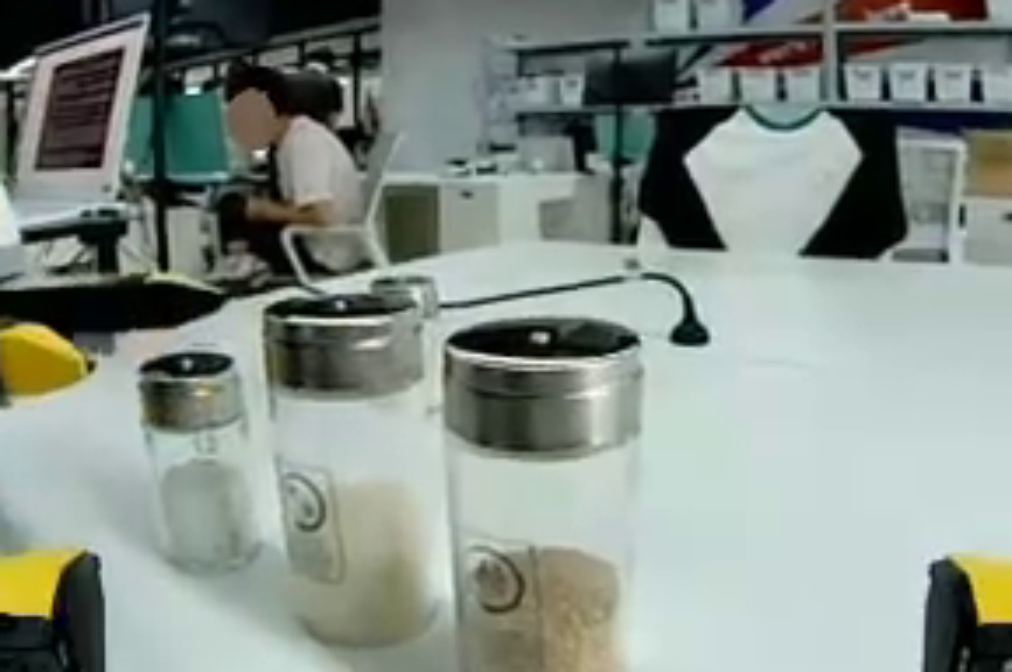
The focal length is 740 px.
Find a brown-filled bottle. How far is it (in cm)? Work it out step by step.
Position in the image: (544, 526)
Edge pixels: (449, 523), (632, 523)
Size in the image = 632 − 449 = 183 px
True size ≈ 4.8 cm
Depth = focal length × true size ÷ size in the image = 740 × 4.8 ÷ 183 = 19.4 cm
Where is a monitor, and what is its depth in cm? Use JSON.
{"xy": [68, 113], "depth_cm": 90.1}
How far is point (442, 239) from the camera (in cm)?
371.7
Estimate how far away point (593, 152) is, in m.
5.509
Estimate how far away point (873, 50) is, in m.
4.520
